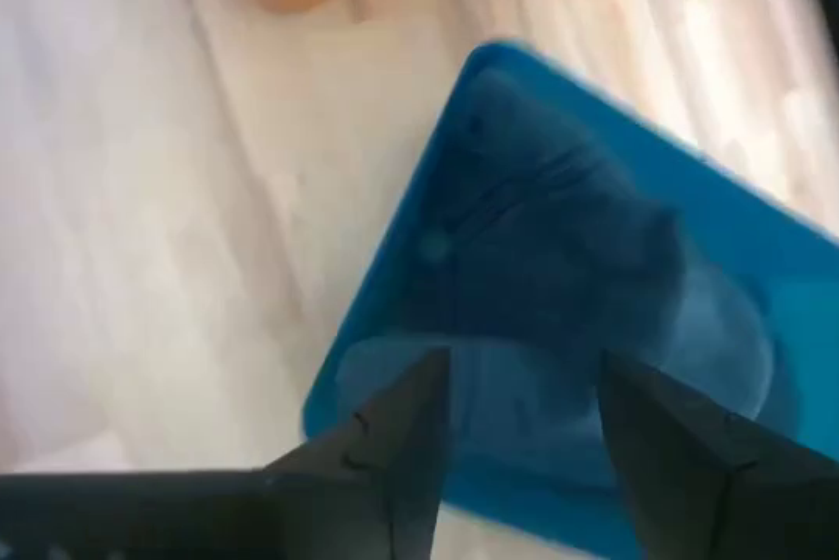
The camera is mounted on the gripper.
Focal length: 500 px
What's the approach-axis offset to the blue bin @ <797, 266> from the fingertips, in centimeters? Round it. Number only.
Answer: 17
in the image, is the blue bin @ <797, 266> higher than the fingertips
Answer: yes
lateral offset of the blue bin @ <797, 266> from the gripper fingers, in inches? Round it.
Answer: right 6
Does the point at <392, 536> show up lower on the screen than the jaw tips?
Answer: yes
